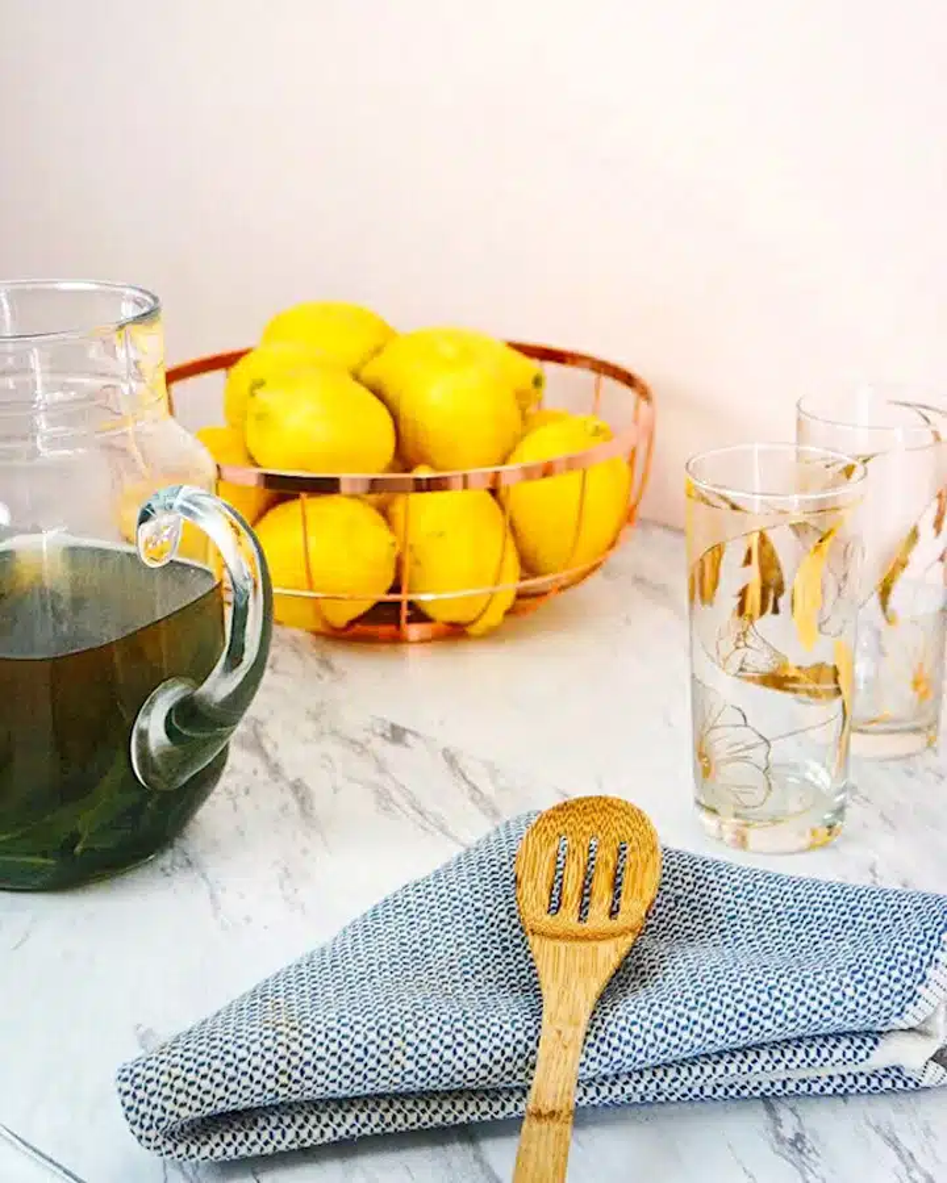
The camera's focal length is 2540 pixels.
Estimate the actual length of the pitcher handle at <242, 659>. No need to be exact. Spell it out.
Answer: Eleven centimetres
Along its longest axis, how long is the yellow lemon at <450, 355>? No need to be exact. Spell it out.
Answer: Nine centimetres
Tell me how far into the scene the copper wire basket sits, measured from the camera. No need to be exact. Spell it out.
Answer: One hundred thirty-two centimetres
